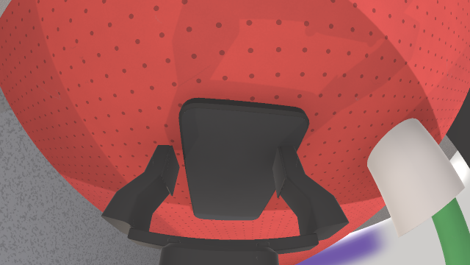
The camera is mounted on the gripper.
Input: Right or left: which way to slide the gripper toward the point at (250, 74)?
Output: right
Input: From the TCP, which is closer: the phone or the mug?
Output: the phone
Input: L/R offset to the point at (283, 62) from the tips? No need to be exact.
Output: 0.03 meters right
